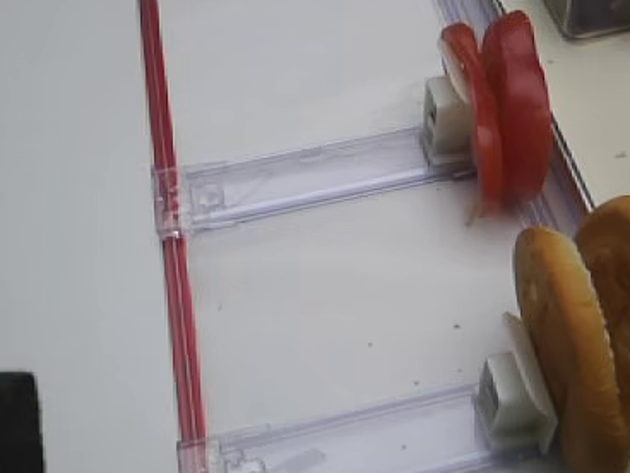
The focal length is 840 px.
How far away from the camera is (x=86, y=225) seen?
406 millimetres

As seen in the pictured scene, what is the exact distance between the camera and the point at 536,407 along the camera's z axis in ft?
0.937

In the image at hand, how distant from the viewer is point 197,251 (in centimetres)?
39.1

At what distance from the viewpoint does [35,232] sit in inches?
16.02

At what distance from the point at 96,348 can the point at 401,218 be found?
0.147m

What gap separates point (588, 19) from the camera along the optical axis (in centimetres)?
42.4

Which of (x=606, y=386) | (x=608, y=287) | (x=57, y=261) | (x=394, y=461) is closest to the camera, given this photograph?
(x=606, y=386)

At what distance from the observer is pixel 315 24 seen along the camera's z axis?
463 millimetres

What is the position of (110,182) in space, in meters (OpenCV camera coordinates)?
(-0.100, -0.027, 0.418)

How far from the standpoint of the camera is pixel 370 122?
16.58 inches

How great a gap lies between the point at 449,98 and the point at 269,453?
169 mm

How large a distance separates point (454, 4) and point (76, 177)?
22.2cm

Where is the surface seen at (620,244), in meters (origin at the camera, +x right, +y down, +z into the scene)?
(0.106, 0.003, 0.286)

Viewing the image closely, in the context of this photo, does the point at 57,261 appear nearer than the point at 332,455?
No

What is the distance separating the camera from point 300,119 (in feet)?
1.403

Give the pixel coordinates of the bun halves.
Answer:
[618, 333]

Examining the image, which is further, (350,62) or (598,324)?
(350,62)

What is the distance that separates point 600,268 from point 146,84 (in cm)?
26.1
